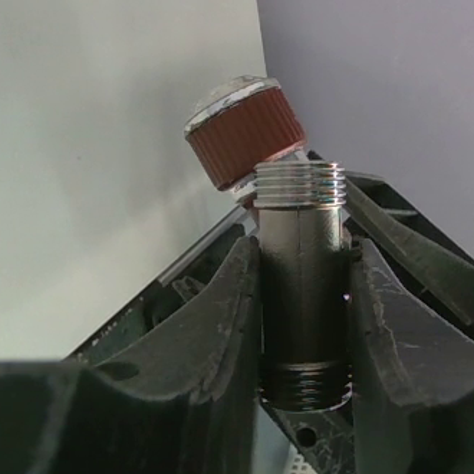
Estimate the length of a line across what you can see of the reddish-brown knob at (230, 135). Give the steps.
Real size ~ 3.9 cm
Edges: (197, 155), (288, 101)
Size in the image = sqrt((288 - 197)**2 + (155 - 101)**2) = 106 px
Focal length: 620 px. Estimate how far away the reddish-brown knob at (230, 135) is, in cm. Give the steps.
Depth = focal length * real size / size in the image = 620 * 3.9 / 106 = 22.8 cm
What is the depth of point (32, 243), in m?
0.439
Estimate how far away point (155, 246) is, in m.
0.583
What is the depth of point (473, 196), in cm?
84.9
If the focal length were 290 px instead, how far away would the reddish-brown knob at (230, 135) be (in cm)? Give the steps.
Depth = focal length * real size / size in the image = 290 * 3.9 / 106 = 10.7 cm
